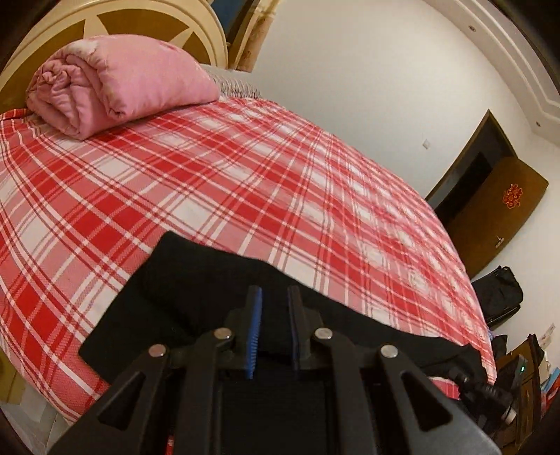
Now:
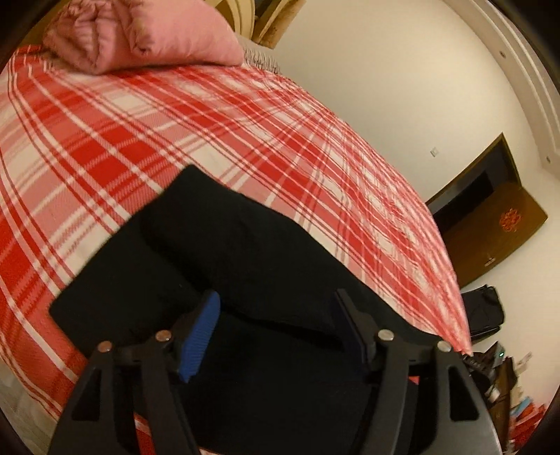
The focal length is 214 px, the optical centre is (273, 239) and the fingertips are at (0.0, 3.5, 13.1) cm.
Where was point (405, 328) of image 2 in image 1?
[392, 335]
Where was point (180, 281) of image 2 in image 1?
[172, 325]
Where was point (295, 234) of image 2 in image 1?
[266, 273]
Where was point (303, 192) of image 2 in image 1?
[281, 226]
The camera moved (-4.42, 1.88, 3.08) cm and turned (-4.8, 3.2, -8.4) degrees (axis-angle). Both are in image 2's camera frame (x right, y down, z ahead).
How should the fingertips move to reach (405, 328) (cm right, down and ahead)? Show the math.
Match in image 1: (392, 335)
Lens distortion: too large to triangulate
Depth by eye ≈ 23.8 cm
Right of the camera ≈ 18.3 cm
Down from the camera ≈ 12.4 cm
Offset = (right, down, depth) - fingertips = (18.3, 12.4, 23.8) - (0.0, 3.5, 13.1) = (18.3, 8.9, 10.7) cm
If I closed now, would that point be between the fingertips? no
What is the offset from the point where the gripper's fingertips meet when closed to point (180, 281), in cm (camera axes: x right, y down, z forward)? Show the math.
Match in image 1: (172, 325)
Lens distortion: too large to triangulate
Depth by eye ≈ 13.3 cm
Right of the camera ≈ -6.3 cm
Down from the camera ≈ 2.9 cm
Offset = (right, down, depth) - fingertips = (-6.3, 2.9, 13.3) - (0.0, 3.5, 13.1) = (-6.3, -0.6, 0.2) cm
If I closed now, would that point be between the fingertips? no
